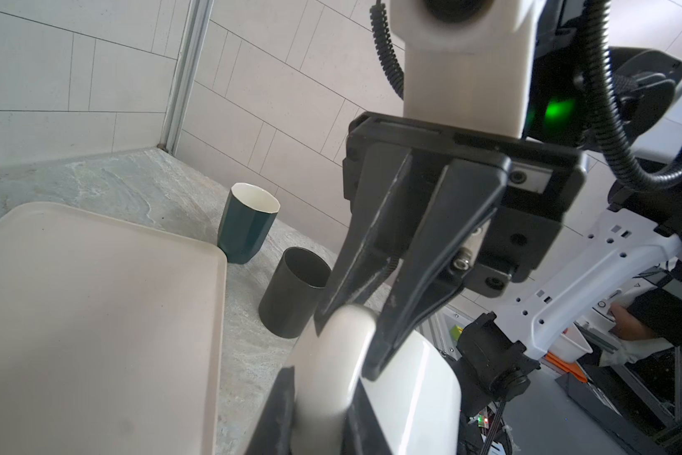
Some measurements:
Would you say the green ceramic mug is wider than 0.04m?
yes
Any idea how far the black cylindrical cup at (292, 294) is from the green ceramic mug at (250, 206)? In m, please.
It's about 0.136m.
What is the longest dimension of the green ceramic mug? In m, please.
Probably 0.126m.
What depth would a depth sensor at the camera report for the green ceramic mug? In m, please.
0.414m from the camera.
